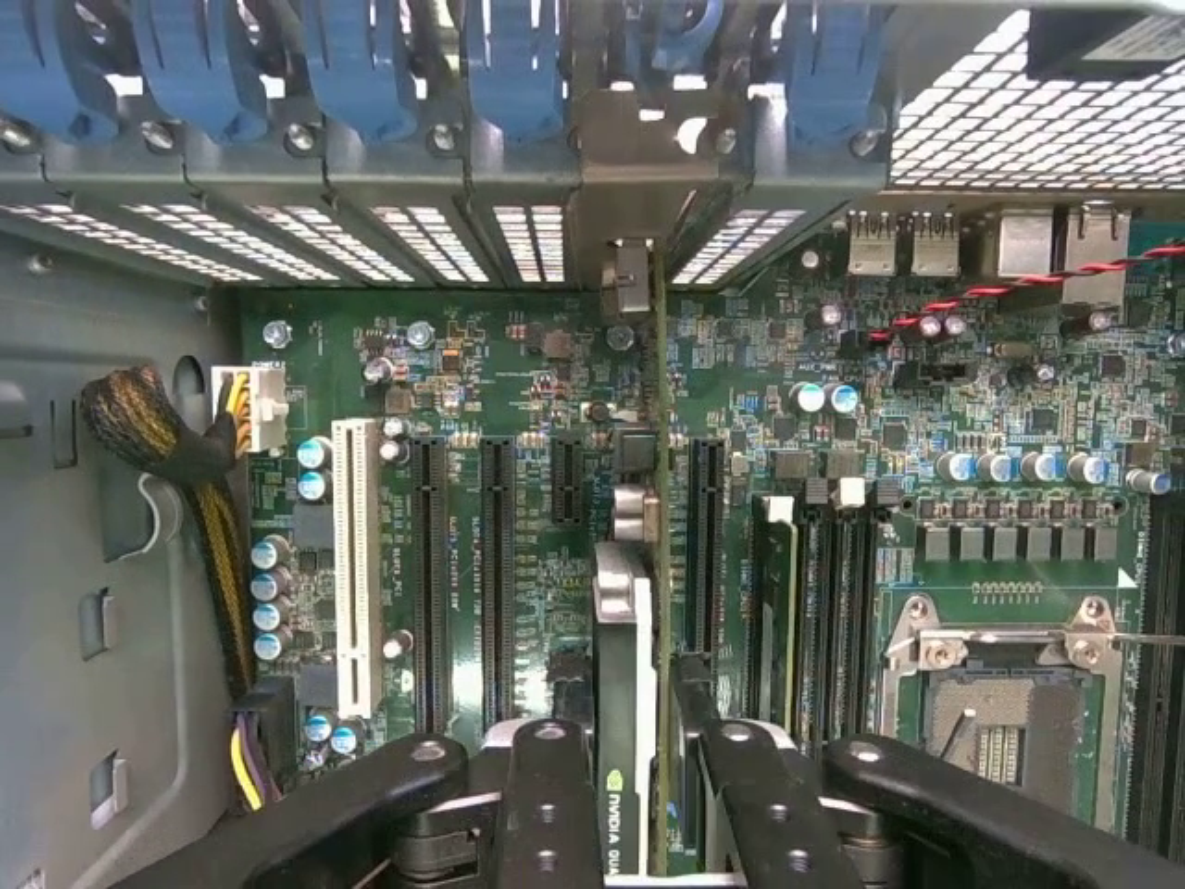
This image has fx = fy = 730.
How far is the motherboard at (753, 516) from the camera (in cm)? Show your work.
Actual span: about 27.6 cm
Endpoints: (249, 482), (1149, 544)
Span in pixels = sqrt((1149 - 249)^2 + (544 - 482)^2) = 902 px
Distance from the camera = focal length * actual span / span in pixels = 730 * 27.6 / 902 = 22.3 cm
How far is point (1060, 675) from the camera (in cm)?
22.5
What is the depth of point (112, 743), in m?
0.165
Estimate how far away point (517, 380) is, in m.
0.216
